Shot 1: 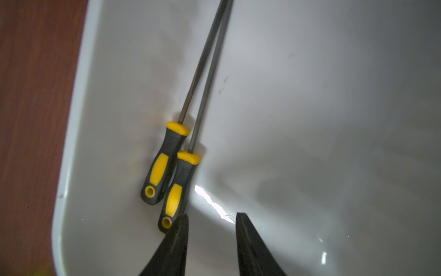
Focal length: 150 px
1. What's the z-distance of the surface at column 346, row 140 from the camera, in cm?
9.8
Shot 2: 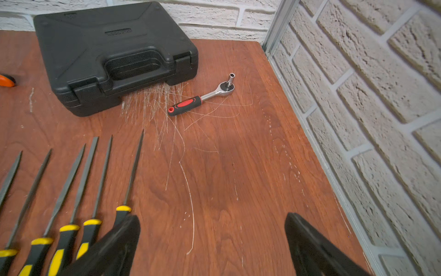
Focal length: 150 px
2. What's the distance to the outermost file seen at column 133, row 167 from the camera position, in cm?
23.2
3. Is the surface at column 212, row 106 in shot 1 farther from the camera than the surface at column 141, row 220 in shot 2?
no
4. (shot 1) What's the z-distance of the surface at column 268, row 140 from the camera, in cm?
10.8
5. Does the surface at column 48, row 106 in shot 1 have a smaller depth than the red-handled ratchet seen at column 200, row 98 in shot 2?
yes
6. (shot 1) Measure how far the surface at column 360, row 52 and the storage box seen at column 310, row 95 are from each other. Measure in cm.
3.4
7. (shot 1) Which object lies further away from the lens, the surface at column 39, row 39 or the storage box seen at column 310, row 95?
surface at column 39, row 39
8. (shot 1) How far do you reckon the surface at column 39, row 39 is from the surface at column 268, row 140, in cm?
22.2
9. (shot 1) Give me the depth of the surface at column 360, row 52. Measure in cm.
9.2
